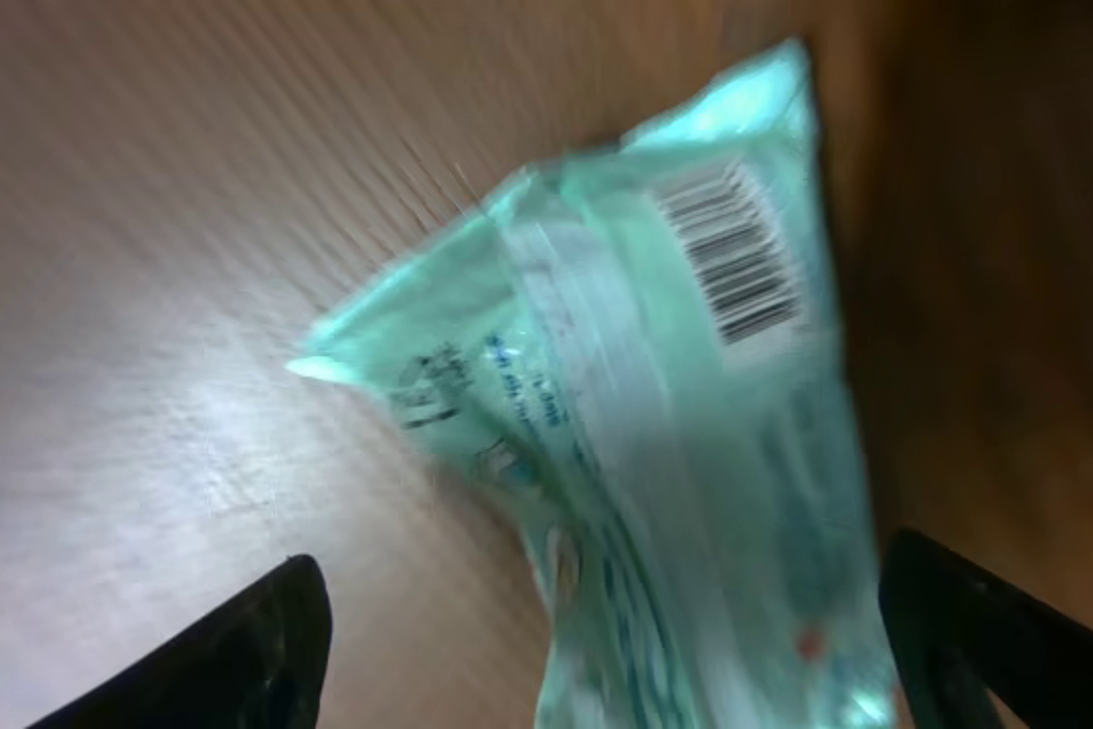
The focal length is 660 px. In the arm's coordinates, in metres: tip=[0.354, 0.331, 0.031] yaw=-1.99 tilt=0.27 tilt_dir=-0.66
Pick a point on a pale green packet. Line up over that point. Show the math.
Pale green packet: pixel (596, 347)
Spot straight below the gripper: (577, 527)
Error right in the image ≈ 0.002 m
Error up in the image ≈ 0.034 m
Image right, in the arm's axes = (cos(yaw), sin(yaw)) = (cos(-1.99), sin(-1.99)) = (-0.407, -0.913)
Image up, in the arm's axes = (-sin(yaw), cos(yaw)) = (0.913, -0.407)
Move = error right × image right + error up × image up = 0.002 × (-0.407, -0.913) + 0.034 × (0.913, -0.407) = (0.030, -0.016) m
Goal = tip + move = (0.354, 0.331) + (0.030, -0.016) = (0.384, 0.315) m
Distance to move = √(0.030² + (-0.016)²) = 0.034 m
Lined up before the move (within 0.02 m)? 0.034 ≥ 0.02, so no
